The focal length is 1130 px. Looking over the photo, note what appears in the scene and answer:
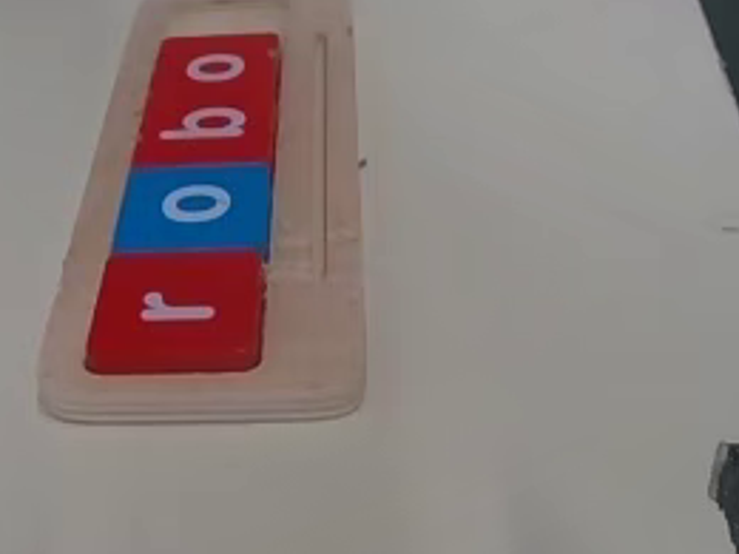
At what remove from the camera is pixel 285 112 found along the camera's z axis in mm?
286

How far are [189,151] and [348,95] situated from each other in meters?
0.050

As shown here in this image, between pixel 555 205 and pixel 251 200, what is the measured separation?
2.70 inches

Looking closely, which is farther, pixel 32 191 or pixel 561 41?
pixel 561 41

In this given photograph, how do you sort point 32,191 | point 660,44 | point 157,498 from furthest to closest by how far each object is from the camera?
point 660,44 > point 32,191 > point 157,498

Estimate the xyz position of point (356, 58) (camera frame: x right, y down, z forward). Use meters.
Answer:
(-0.004, -0.059, 0.315)

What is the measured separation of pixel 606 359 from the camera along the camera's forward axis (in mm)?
220

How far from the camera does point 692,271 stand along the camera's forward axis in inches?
9.53

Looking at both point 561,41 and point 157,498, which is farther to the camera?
point 561,41

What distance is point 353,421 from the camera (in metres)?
0.207

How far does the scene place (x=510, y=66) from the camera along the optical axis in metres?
0.309

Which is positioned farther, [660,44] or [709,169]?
[660,44]

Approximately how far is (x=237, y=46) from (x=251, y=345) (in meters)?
0.121

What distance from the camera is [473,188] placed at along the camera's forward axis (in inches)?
10.47

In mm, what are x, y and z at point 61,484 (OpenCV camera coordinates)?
(-55, 37, 194)

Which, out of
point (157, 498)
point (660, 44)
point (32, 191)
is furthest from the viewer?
point (660, 44)

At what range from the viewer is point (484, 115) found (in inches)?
11.49

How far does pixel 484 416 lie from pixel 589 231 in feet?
0.206

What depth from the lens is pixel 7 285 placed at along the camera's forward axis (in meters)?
0.240

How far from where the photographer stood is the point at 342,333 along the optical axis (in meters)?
0.220

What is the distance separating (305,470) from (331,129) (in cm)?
10.8

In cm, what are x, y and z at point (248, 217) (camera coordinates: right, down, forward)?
(-2.6, -1.3, 24.2)

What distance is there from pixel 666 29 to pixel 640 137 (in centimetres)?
5.6
